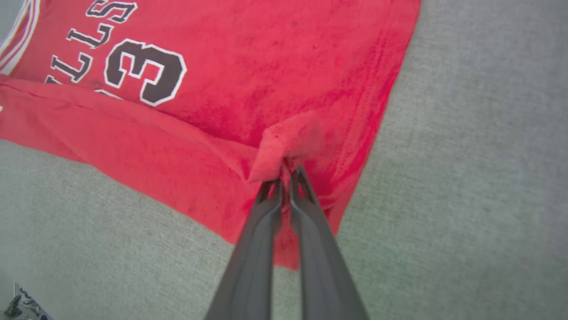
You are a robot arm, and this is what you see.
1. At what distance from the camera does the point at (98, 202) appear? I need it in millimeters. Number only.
168
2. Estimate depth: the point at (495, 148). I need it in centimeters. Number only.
11.3
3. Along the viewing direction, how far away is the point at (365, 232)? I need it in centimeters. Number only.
11.9
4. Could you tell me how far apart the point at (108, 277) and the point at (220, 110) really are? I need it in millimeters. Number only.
155
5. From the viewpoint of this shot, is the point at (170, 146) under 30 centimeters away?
yes
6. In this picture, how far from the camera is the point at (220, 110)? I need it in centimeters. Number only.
14.7
